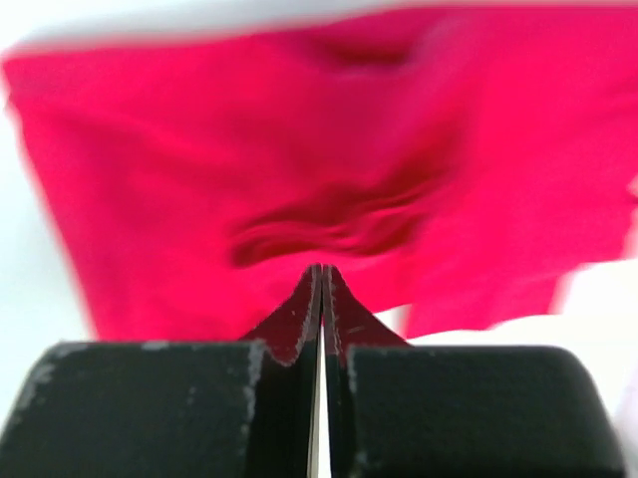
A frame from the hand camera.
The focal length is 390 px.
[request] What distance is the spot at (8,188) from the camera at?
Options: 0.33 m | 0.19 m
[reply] 0.19 m
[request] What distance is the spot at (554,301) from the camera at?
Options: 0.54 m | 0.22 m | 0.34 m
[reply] 0.34 m
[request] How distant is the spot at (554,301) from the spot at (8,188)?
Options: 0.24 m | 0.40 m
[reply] 0.40 m
